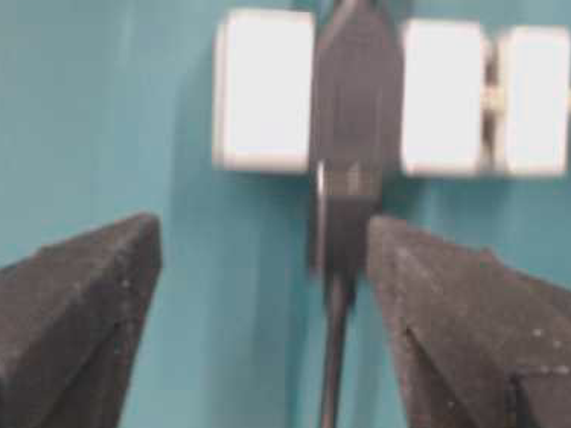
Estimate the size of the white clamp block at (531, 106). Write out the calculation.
Real size ≈ 2.6 cm
Edge pixels: (529, 176), (535, 28)
Size in pixels = √((535 - 529)² + (176 - 28)²) = 148 px
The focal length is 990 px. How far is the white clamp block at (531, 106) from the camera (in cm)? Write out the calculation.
Depth = focal length · real size / size in pixels = 990 · 2.6 / 148 = 17.4 cm
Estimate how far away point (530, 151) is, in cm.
17.8
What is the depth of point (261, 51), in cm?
16.6
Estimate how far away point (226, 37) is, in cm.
16.6
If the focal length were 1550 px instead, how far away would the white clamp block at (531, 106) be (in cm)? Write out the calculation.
Depth = focal length · real size / size in pixels = 1550 · 2.6 / 148 = 27.2 cm
